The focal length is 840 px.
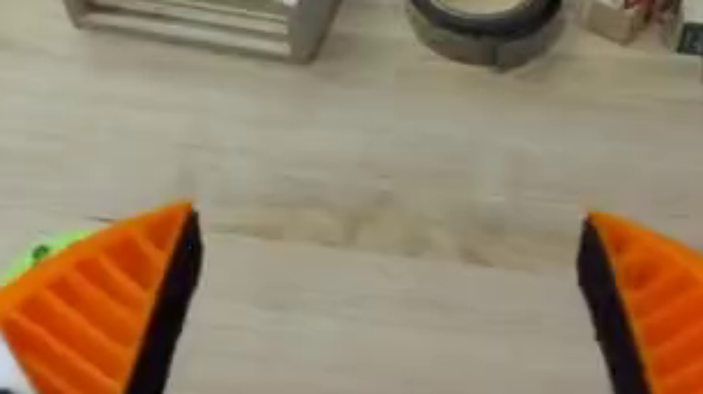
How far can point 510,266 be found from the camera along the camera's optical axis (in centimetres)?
48.5

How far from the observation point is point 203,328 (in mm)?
474

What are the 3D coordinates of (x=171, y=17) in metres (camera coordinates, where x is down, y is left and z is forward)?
(-0.130, 0.130, 0.613)

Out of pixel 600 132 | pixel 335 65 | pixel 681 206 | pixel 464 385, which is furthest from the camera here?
pixel 335 65

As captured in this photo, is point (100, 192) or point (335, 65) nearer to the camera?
point (100, 192)

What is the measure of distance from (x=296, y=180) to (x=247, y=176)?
1.24 inches

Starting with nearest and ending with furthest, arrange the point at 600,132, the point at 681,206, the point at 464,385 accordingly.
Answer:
the point at 464,385 < the point at 681,206 < the point at 600,132

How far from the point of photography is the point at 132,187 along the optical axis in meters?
0.536

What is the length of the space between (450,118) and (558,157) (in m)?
0.075

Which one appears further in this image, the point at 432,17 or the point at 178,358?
the point at 432,17

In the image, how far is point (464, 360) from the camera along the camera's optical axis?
17.80 inches

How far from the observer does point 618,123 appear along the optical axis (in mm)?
542

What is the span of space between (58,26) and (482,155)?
1.094ft

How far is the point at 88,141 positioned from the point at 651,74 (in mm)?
380

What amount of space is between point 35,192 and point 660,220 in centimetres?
38.6

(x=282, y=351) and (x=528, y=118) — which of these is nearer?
(x=282, y=351)

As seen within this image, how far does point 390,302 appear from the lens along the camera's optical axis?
0.475 m

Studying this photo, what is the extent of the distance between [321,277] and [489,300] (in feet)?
0.318

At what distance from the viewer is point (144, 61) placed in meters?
0.605

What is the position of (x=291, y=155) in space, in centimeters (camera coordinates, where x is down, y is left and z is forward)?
(-2.7, 3.8, 54.4)

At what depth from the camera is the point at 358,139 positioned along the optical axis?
54.8 centimetres

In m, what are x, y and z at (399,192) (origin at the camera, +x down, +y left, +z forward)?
(-0.003, -0.030, 0.522)

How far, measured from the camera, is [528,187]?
0.516 metres
